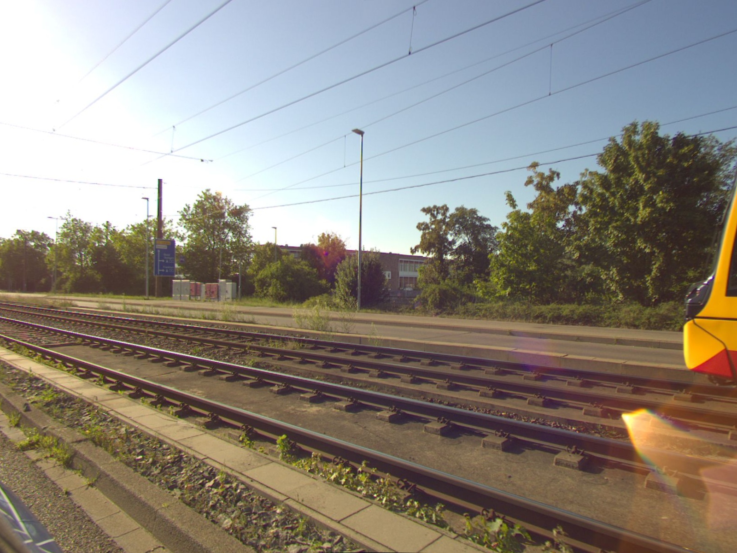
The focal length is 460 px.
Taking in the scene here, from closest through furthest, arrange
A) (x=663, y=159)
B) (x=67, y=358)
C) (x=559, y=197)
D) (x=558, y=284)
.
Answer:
(x=67, y=358) → (x=663, y=159) → (x=558, y=284) → (x=559, y=197)

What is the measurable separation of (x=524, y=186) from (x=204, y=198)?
1699 inches

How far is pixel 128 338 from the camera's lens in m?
13.8

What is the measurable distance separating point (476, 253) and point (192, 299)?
25.3 m

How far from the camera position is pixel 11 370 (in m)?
7.46

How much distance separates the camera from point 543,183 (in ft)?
93.5

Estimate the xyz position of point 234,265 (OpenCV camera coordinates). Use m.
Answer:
(-17.43, -1.42, 59.93)

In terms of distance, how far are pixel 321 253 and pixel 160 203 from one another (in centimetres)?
1678

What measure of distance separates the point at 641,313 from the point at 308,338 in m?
10.2

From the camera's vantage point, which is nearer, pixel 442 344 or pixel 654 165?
pixel 442 344

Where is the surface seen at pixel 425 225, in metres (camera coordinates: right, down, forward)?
(5.74, -4.97, 46.15)

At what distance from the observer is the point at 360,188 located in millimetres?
22338

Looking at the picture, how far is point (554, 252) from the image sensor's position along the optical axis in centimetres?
1775

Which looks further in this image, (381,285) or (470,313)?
(381,285)

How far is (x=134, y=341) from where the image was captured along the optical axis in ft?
41.1

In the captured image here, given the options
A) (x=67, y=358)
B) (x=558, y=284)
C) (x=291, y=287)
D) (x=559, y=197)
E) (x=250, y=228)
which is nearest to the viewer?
(x=67, y=358)

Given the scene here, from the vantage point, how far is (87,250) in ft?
233

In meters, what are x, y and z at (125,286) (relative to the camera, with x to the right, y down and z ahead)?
(-40.01, 1.68, 75.98)

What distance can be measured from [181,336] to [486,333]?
31.6 feet

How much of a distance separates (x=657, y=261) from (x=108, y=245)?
258 ft

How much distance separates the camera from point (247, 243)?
63.4 meters

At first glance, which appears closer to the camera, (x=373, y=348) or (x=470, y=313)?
(x=373, y=348)

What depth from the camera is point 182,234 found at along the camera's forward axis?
197 ft
